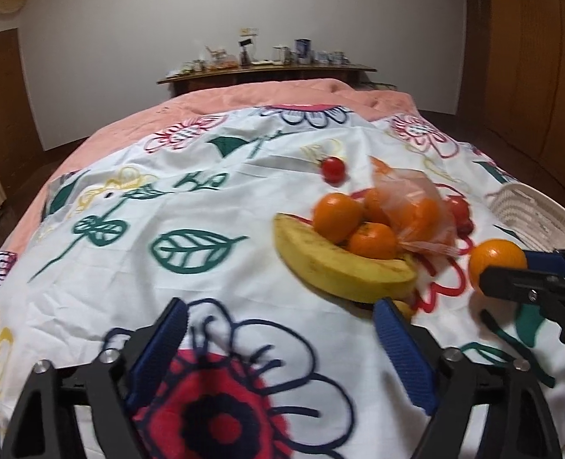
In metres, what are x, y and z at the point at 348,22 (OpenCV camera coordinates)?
(0.700, -2.173, 2.128)

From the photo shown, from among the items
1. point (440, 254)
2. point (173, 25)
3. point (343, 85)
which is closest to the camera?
point (440, 254)

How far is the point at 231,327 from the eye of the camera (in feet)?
0.441

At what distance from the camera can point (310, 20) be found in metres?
2.112

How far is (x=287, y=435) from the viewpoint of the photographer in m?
0.096

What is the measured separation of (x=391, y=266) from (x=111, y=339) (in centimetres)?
17.2

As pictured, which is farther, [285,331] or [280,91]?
[280,91]

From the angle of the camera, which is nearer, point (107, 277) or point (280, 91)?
point (107, 277)

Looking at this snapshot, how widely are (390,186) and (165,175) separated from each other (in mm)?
437

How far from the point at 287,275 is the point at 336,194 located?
0.077 m

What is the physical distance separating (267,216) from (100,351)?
169 millimetres

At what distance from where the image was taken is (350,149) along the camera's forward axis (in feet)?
1.078

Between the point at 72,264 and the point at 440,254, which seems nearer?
the point at 72,264

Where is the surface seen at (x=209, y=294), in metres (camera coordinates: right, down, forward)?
(-0.043, 0.038, 0.149)

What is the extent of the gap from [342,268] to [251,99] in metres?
0.899

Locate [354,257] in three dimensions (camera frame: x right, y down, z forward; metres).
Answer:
(0.045, 0.017, 0.164)

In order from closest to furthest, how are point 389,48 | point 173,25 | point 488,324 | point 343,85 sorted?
point 488,324
point 343,85
point 173,25
point 389,48

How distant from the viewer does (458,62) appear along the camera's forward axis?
2335 millimetres

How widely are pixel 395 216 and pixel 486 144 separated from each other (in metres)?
2.441

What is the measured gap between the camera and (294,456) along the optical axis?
88 millimetres

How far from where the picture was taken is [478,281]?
13.0 centimetres

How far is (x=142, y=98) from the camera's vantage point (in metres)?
2.465

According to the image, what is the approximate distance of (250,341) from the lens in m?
0.129
